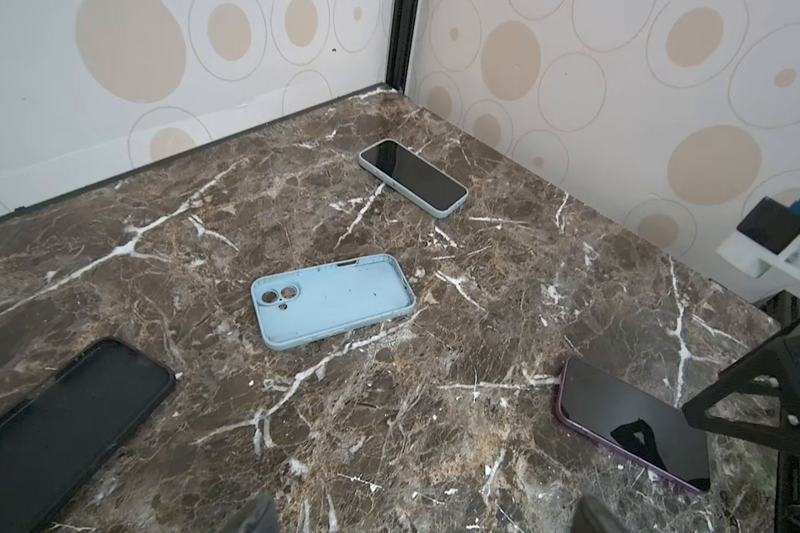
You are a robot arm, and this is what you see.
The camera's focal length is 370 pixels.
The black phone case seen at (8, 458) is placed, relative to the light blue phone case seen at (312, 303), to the left in this shot.
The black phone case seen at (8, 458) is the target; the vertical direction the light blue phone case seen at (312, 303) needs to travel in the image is down.
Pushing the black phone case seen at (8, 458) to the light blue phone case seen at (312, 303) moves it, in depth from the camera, farther
